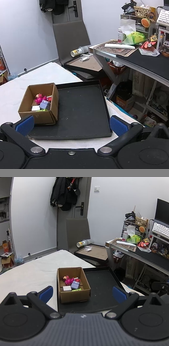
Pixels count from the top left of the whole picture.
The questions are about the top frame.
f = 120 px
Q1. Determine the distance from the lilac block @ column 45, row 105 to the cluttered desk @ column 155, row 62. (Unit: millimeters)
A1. 542

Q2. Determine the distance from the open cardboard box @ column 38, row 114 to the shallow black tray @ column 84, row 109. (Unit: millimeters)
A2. 215

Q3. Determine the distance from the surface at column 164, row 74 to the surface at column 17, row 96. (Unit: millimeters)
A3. 797

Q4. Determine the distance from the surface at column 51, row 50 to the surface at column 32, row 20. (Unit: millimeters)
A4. 618

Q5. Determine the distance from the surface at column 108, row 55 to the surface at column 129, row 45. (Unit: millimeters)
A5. 152

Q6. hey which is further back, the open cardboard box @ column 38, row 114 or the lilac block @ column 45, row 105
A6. lilac block

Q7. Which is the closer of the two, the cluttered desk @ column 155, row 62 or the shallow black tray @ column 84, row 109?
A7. cluttered desk

